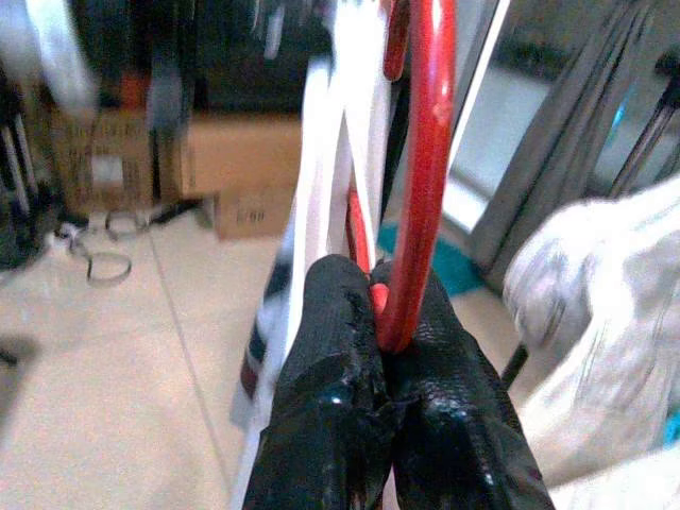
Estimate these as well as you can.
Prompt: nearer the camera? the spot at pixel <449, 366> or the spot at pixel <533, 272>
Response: The closer one is the spot at pixel <449, 366>.

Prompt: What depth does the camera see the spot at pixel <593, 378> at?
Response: 34.2 cm from the camera.

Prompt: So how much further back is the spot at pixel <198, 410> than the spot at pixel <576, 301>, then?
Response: Approximately 61.8 cm.

